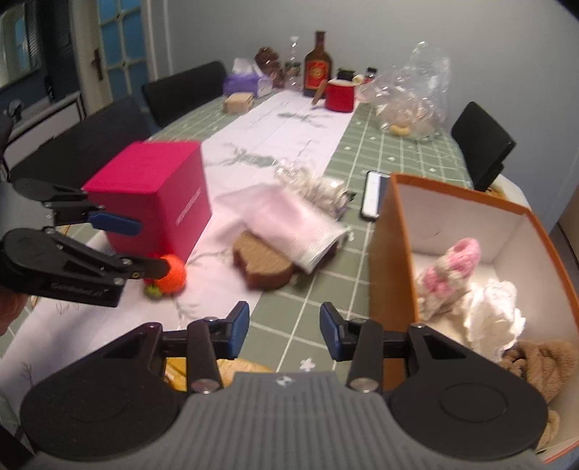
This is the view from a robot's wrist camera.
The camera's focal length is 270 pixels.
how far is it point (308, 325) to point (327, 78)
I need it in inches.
about 33.6 inches
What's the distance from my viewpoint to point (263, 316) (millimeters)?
about 285 millimeters
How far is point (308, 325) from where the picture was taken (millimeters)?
about 278 millimeters
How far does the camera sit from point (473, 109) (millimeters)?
about 659 millimeters
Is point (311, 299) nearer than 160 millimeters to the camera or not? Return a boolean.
false
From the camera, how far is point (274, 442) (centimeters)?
about 3.7 centimeters
